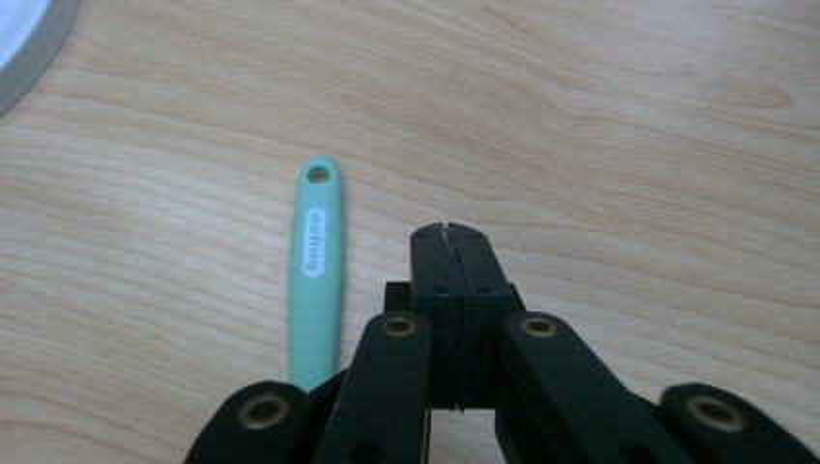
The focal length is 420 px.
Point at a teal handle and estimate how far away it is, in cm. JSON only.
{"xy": [318, 240], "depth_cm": 14.0}
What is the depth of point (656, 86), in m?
0.18
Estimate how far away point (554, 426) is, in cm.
5.4
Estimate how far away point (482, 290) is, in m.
0.08
